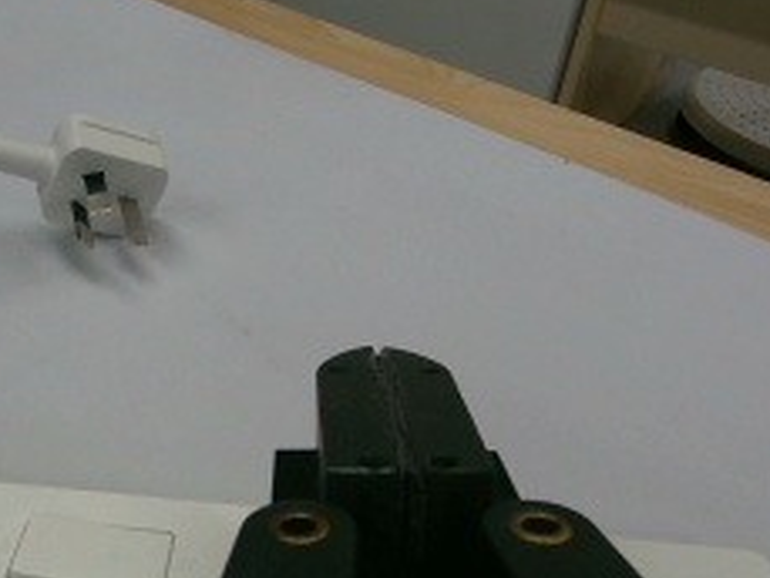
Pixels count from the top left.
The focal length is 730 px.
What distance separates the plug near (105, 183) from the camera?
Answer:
234 mm
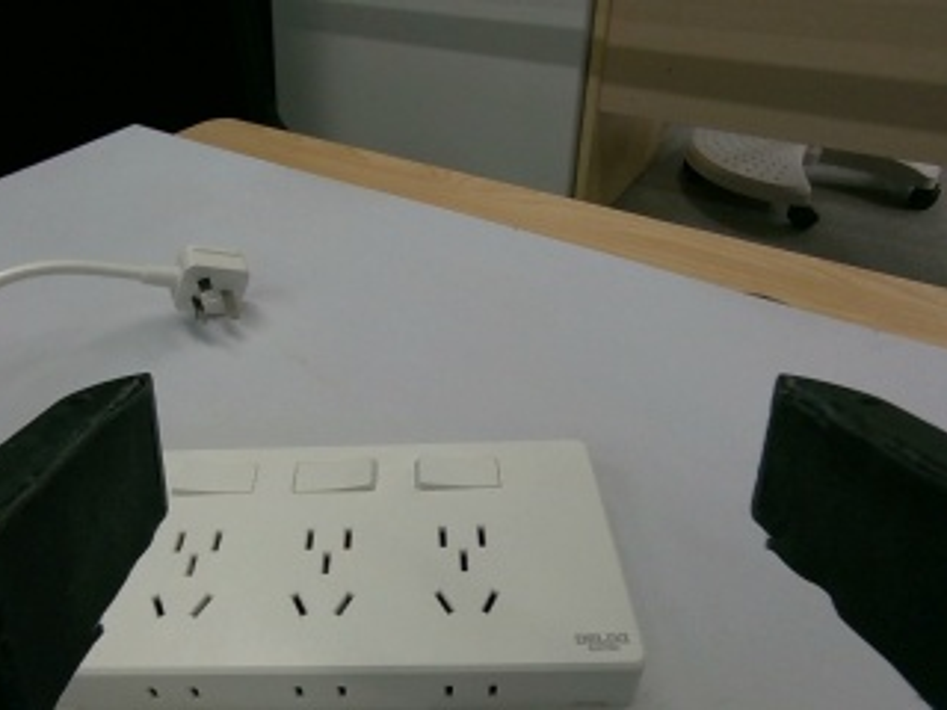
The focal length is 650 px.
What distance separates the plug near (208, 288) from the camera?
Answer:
333 mm
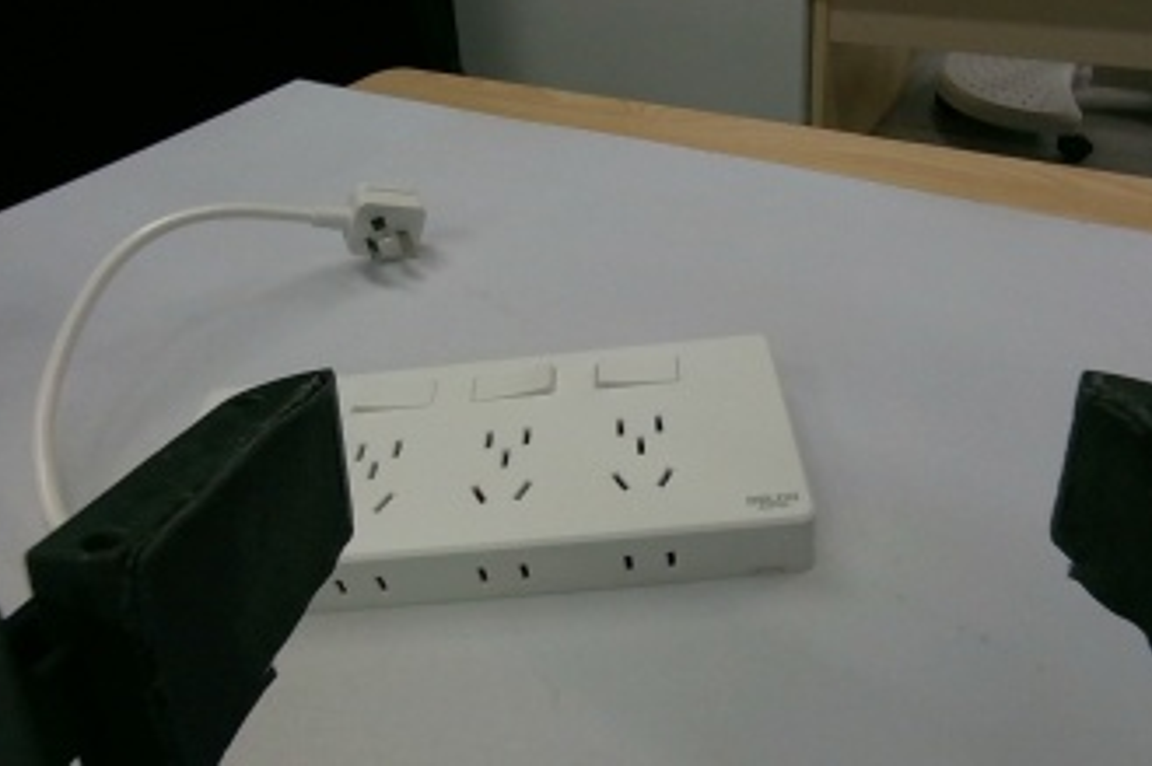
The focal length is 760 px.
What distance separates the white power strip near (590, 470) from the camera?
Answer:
237 mm
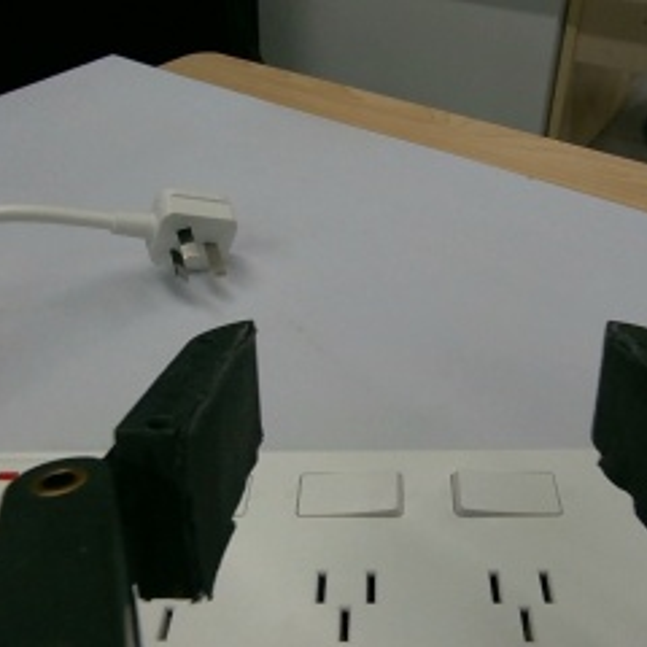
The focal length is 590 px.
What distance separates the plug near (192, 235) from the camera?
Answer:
263 mm
